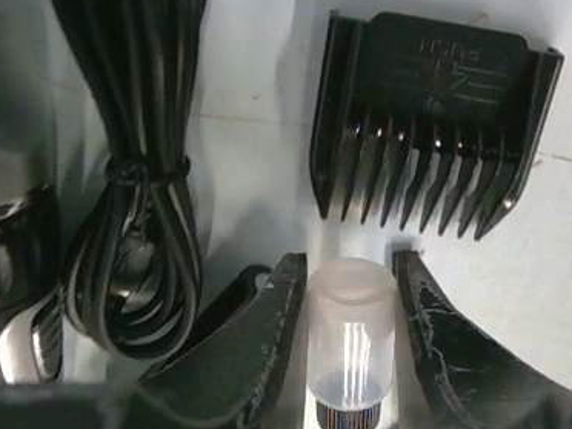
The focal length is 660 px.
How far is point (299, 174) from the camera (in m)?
0.155
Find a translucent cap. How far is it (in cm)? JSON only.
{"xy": [348, 334], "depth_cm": 13.7}
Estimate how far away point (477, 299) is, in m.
0.172
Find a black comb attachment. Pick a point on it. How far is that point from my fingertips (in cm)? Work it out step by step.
Where the fingertips would meet: at (357, 273), depth ≈ 14.9 cm
Black comb attachment: at (431, 126), depth ≈ 13.9 cm
Ahead = object depth − fingertip depth = 13.9 − 14.9 = -1.0 cm
Right of the fingertips ≈ 1.6 cm
Down from the fingertips ≈ -3.2 cm
Total distance = √(ahead² + right² + down²) = √((-1.0)² + 1.6² + (-3.2)²) = 3.7 cm
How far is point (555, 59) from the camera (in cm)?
13.7
